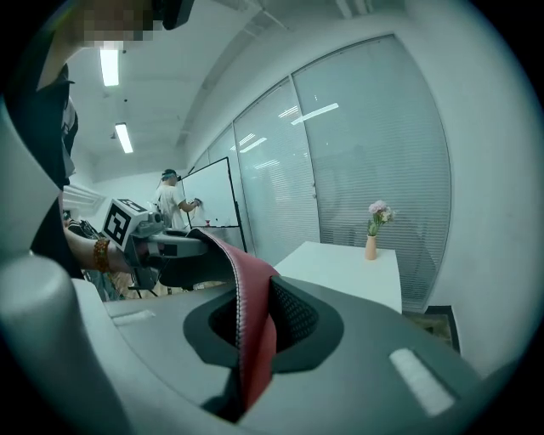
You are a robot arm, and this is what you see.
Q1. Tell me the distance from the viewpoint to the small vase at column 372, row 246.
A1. 1.9 ft.

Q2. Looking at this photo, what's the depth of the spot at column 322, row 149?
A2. 3.4 ft.

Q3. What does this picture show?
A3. A fisheye view from a gripper holding something dark and red with a stitched edge, in a bright room with a vase of flowers on a white table, glass partitions with blinds, and a person standing by a whiteboard.

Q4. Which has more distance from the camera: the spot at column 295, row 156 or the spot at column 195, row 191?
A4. The spot at column 195, row 191.

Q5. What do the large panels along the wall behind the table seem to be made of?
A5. They seem to be made of glass, with blinds behind it.

